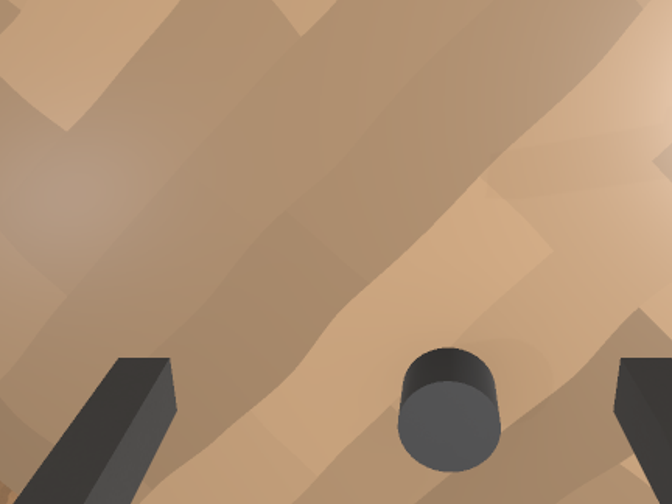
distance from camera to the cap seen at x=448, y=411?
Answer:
23.2 centimeters.
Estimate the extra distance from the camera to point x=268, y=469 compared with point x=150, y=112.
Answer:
4.1 centimeters.
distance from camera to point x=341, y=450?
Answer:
27.5 centimeters.
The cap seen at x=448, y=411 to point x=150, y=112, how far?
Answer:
15.5 centimeters.
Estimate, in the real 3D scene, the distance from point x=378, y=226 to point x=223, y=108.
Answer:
7.2 centimeters.
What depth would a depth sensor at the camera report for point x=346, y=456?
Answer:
27.6 centimeters.
